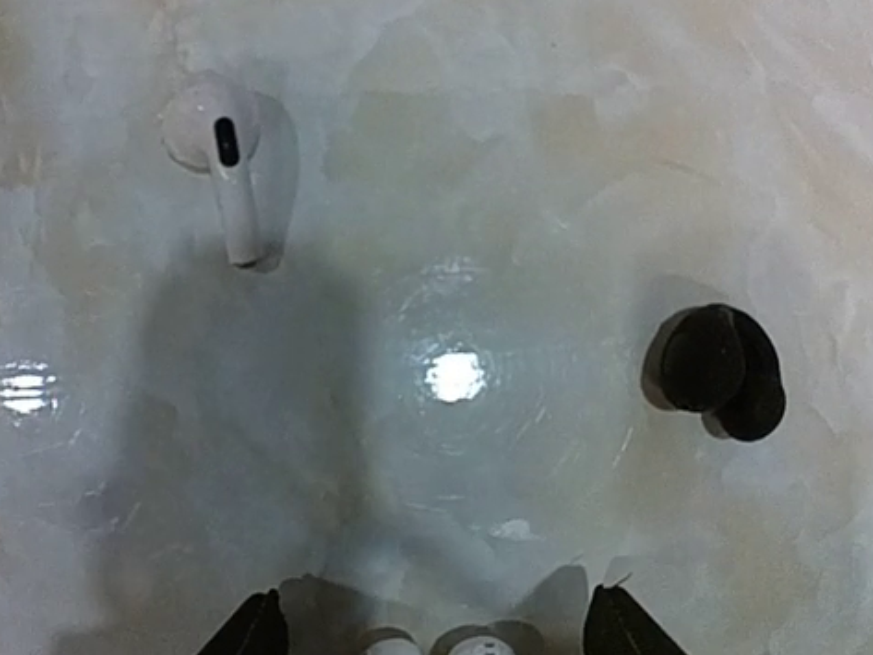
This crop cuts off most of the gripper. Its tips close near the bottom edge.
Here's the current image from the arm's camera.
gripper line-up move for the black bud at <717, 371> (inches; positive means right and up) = (+2, +1)
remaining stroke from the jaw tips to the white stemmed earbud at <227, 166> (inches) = 1
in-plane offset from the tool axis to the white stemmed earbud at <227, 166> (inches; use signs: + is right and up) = (-1, +3)
